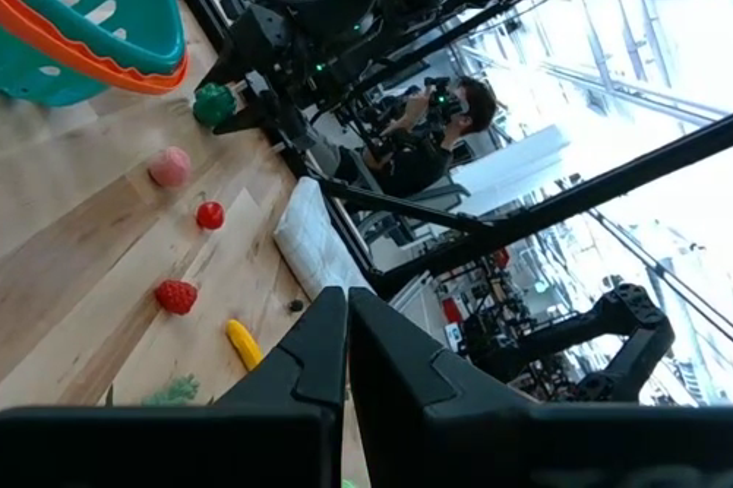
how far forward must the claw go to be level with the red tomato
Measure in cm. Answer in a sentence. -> Counting only the direction the gripper points, the red tomato is ahead of the jaw tips by 30.9 cm.
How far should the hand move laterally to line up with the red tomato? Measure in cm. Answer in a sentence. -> Measured sideways from the fingers, the position of the red tomato is 10.1 cm left.
